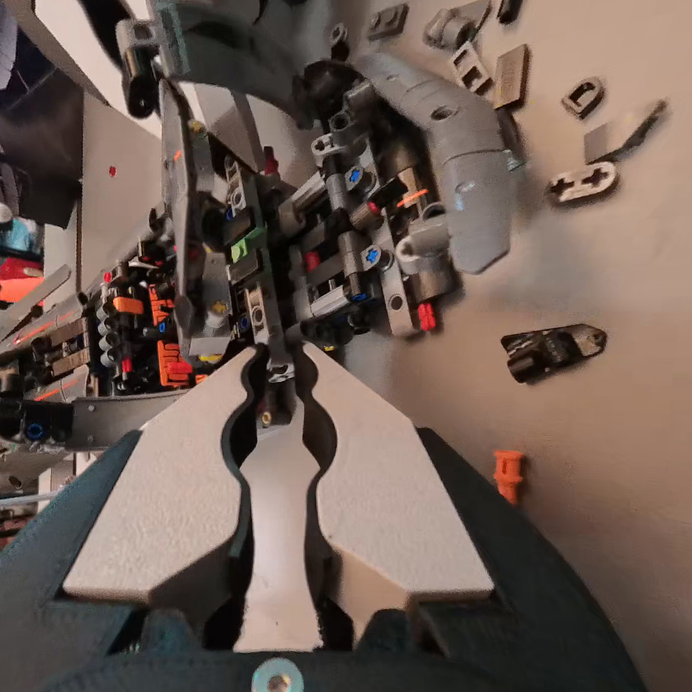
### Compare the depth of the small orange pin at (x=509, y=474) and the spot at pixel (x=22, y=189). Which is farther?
spot at pixel (x=22, y=189)

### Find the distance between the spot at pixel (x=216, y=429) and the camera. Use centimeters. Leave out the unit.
8.9

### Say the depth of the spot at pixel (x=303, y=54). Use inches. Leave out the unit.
8.5

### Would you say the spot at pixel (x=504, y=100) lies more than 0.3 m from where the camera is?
no

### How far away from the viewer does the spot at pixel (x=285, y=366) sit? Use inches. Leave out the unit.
6.1

